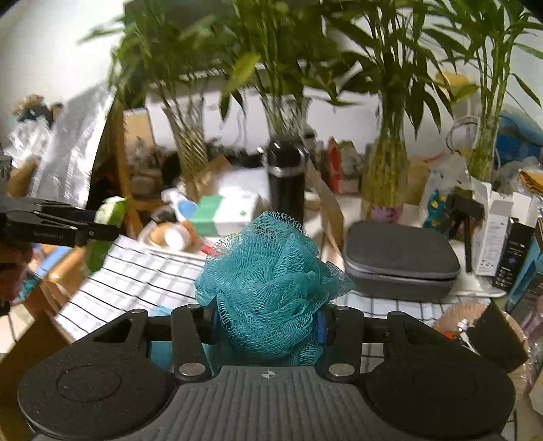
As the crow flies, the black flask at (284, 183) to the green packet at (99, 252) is 11.3 in.
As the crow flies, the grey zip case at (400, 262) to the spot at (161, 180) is 38.1 in.
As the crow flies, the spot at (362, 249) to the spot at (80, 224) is 15.8 in.
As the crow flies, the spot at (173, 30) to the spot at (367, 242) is 24.4 in.
